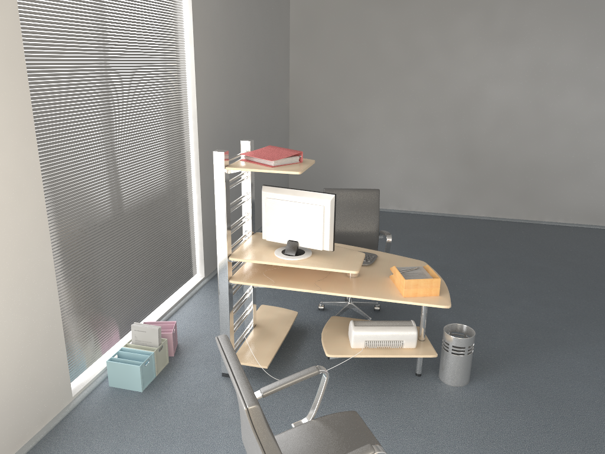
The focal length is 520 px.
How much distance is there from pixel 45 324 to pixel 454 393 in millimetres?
2590

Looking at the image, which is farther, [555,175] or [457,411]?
[555,175]

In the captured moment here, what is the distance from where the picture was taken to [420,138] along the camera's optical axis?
728 cm

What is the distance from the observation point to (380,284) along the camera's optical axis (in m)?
3.36

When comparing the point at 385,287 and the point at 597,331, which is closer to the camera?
the point at 385,287

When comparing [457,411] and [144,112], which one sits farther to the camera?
[144,112]

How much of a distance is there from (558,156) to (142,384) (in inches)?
235

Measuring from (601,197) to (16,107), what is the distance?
689 cm

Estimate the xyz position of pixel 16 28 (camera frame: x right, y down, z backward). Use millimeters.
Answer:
(-1430, -993, -2617)

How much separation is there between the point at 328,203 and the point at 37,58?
1.83 meters

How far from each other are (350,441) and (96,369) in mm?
2114

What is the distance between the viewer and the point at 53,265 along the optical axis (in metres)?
3.03

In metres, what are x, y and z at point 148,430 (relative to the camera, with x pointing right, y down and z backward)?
(-0.91, 1.20, -3.10)

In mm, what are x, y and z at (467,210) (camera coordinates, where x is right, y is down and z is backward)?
(2328, -238, -7412)

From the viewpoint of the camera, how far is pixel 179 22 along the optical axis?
4376 mm

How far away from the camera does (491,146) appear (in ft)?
23.2

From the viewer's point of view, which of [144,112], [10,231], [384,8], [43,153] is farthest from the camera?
[384,8]

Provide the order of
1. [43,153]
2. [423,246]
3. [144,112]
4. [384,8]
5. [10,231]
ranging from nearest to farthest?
1. [10,231]
2. [43,153]
3. [144,112]
4. [423,246]
5. [384,8]

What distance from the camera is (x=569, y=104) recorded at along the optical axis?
671cm

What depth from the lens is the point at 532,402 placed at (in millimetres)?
3403

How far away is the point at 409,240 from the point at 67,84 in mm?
4418

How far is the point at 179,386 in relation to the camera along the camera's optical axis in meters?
3.52

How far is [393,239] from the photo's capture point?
6.49m
